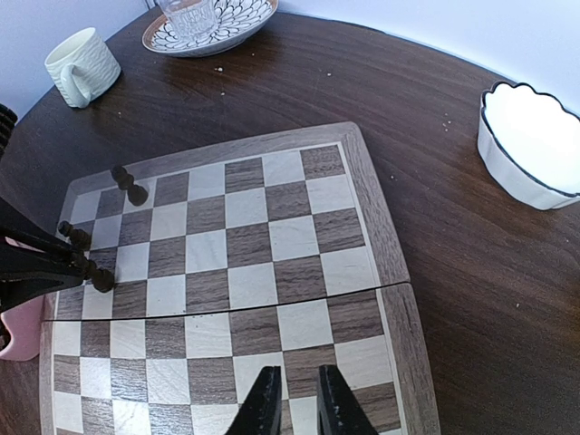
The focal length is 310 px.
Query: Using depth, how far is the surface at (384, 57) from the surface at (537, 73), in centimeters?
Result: 22.2 cm or so.
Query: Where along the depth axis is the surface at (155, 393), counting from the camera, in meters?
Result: 0.160 m.
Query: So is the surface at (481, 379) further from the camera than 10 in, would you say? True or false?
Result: false
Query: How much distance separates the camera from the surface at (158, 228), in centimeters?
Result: Somewhere near 21.8 cm.
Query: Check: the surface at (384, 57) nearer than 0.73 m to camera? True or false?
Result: true
